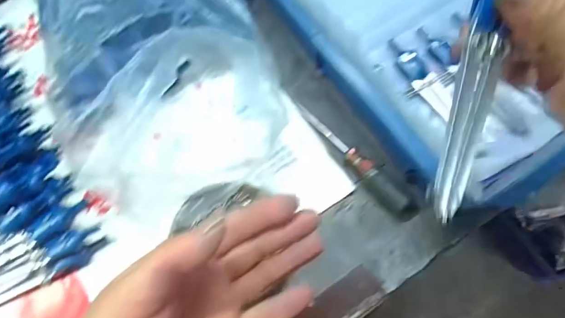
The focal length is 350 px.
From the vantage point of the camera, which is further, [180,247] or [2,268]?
[2,268]

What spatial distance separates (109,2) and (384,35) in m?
0.27

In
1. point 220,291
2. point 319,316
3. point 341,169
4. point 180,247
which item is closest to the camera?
point 180,247

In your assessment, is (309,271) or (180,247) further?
(309,271)

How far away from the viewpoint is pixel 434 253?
0.33 m

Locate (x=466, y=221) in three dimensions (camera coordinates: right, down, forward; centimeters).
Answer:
(17.3, 5.9, 33.4)

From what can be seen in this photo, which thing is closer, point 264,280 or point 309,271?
point 264,280

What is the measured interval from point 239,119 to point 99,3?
0.18m

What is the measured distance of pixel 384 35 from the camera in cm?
30.2

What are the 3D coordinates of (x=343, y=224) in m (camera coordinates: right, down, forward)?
(0.061, 0.065, 0.349)

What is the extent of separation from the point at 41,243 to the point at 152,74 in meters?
0.19

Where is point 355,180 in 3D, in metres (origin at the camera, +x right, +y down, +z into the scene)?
(0.074, 0.022, 0.357)

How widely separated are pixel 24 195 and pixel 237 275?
0.26 meters

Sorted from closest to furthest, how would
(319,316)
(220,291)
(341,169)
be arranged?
(220,291), (319,316), (341,169)

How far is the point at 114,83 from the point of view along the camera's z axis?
0.34 meters

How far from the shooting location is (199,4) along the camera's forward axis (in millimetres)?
379

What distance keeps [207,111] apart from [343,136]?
15.1 cm

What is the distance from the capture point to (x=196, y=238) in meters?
0.17

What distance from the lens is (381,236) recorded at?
34.4 cm

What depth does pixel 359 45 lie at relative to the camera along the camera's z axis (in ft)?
1.03

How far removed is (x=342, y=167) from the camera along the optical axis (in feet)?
1.19

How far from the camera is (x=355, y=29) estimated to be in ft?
1.04

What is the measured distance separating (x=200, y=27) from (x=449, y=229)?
32.6cm
